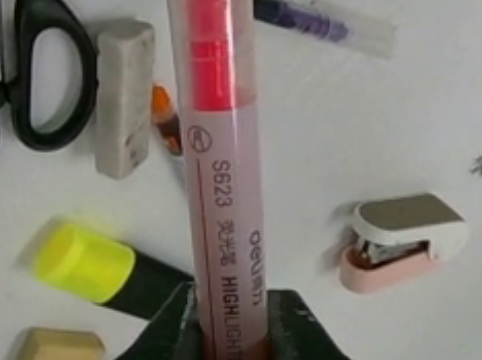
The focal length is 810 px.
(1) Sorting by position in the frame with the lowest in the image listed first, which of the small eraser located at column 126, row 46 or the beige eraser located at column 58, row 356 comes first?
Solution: the beige eraser
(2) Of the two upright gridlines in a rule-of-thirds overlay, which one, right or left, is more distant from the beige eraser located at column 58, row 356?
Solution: right
